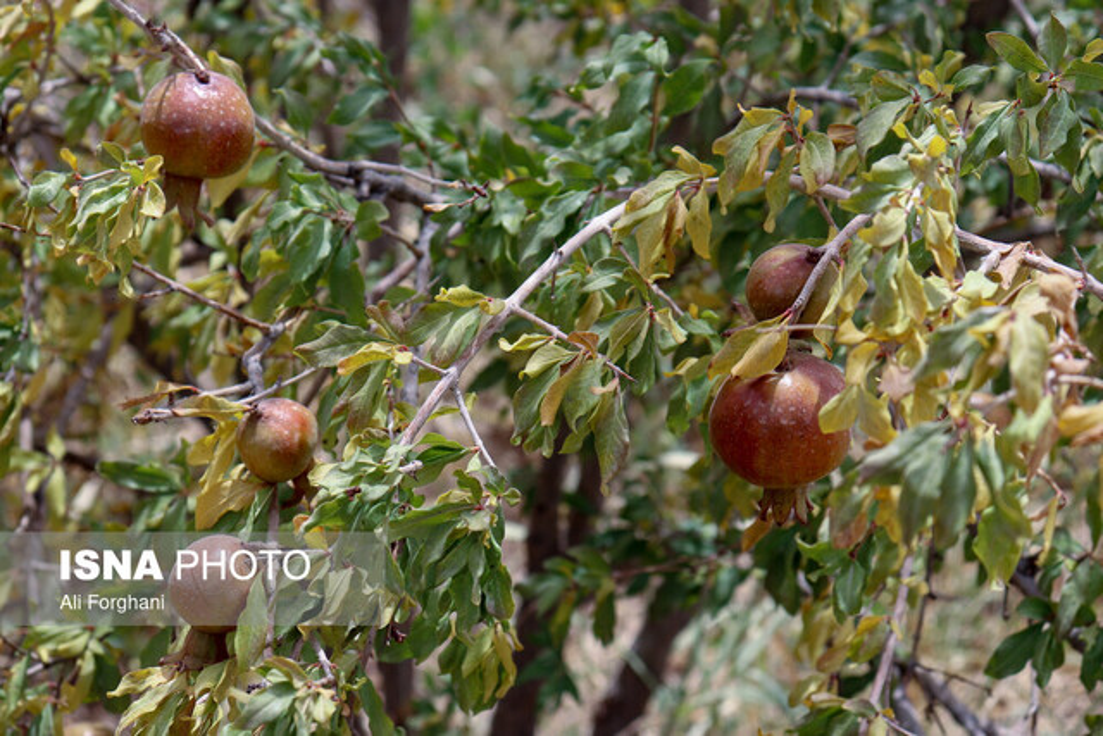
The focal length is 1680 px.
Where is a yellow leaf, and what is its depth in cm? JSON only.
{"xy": [700, 224], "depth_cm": 95.4}
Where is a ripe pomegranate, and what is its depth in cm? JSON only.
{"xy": [197, 133], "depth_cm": 99.7}
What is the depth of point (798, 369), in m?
0.887
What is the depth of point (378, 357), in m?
0.911
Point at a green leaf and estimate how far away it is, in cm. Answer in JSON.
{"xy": [955, 498], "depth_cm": 75.0}
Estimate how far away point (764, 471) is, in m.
0.882
